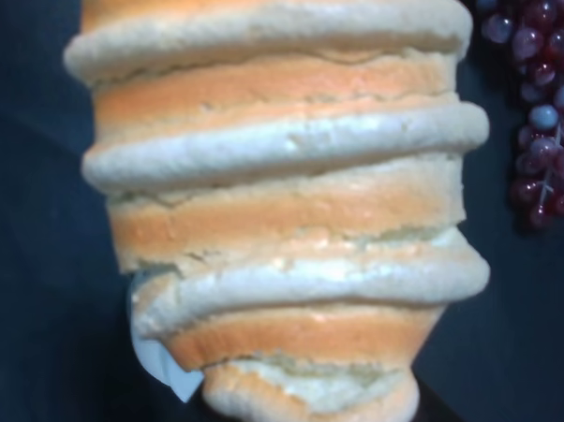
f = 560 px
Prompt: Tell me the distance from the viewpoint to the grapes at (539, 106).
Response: Approx. 0.402 meters.

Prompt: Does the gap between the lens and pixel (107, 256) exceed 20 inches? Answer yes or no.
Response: No.

